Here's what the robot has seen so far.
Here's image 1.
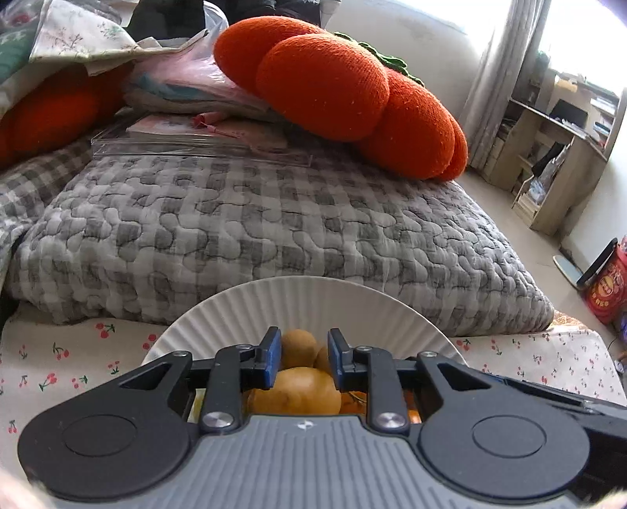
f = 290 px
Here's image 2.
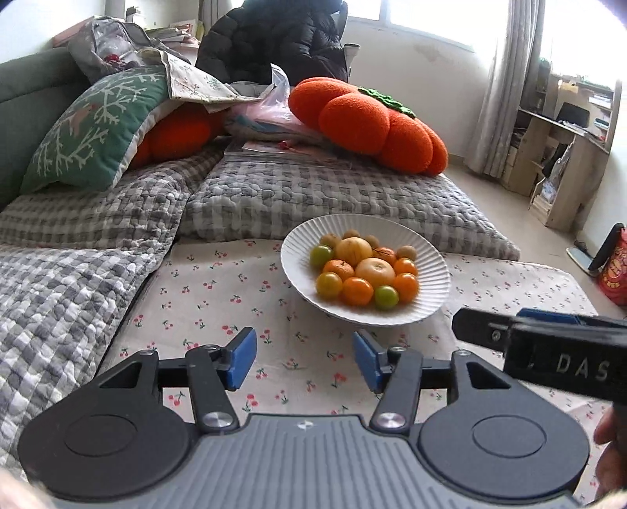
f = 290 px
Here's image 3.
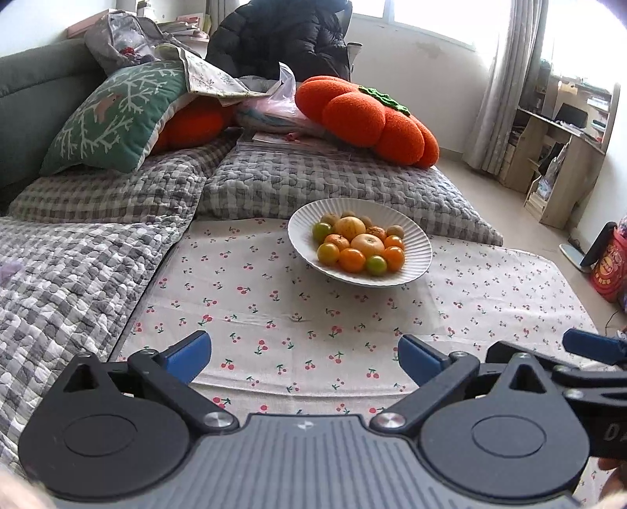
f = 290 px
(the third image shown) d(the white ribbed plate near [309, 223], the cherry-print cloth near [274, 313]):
16.1 centimetres
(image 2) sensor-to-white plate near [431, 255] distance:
37.1 centimetres
